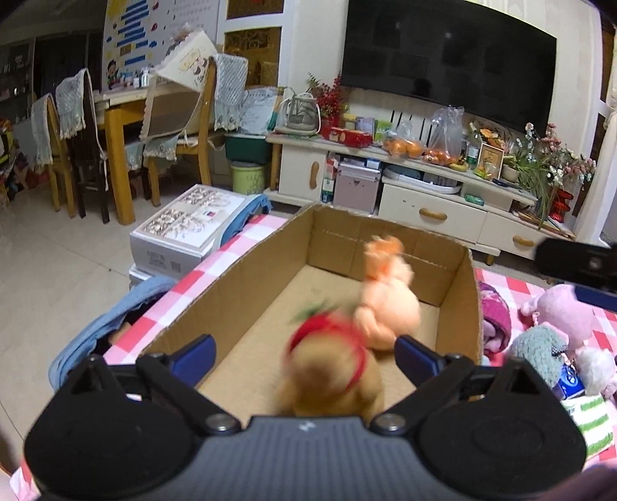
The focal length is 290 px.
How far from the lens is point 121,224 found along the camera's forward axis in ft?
4.458

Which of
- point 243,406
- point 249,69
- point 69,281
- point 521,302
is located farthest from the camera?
point 249,69

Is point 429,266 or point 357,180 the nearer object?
point 429,266

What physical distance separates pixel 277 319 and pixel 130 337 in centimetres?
17.5

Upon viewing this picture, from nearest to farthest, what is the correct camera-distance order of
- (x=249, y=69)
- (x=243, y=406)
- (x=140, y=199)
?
(x=243, y=406)
(x=249, y=69)
(x=140, y=199)

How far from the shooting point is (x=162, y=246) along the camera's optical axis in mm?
453

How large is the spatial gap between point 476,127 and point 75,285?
2098 mm

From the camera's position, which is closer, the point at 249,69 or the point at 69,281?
the point at 69,281

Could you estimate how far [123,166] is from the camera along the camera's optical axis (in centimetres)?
120.2

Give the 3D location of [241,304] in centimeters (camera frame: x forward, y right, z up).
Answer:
(27.2, -6.3, -3.2)

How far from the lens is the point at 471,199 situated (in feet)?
3.881

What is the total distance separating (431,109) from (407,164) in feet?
1.412

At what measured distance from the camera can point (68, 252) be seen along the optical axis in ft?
3.722

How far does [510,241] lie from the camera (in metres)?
1.186

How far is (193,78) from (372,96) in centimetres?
93.0

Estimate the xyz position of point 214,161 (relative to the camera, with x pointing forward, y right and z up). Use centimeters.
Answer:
(171.7, -59.9, 71.5)

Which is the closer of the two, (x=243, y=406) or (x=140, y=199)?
(x=243, y=406)

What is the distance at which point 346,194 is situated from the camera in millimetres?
1340

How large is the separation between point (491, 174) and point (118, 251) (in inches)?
72.13

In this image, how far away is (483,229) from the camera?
3.968 ft

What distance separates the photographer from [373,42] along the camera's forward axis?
1.105 metres

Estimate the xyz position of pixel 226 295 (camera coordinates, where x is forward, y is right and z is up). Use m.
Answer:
(0.239, -0.068, -0.020)

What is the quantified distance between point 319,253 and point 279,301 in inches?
3.62
